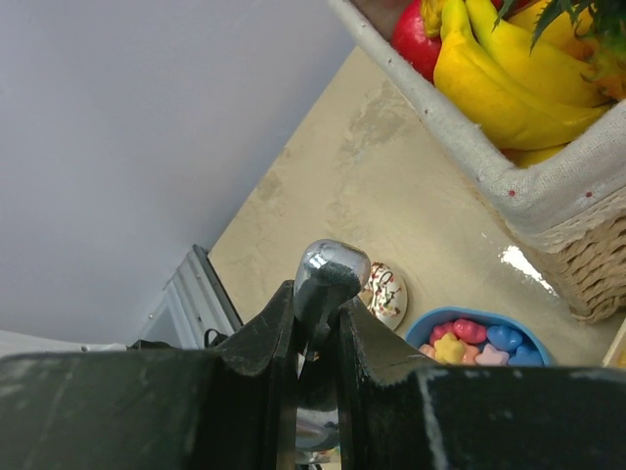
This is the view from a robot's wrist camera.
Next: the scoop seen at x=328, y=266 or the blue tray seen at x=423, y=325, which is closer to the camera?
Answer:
the scoop
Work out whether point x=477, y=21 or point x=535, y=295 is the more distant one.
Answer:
point x=535, y=295
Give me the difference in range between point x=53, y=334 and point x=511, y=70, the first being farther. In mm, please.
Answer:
380 millimetres
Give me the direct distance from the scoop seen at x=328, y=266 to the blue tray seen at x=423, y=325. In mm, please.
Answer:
233 millimetres
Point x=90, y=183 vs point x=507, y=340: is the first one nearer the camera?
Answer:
no
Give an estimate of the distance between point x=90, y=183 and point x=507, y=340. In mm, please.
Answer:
524 millimetres
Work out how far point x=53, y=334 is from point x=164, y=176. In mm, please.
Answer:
306 millimetres
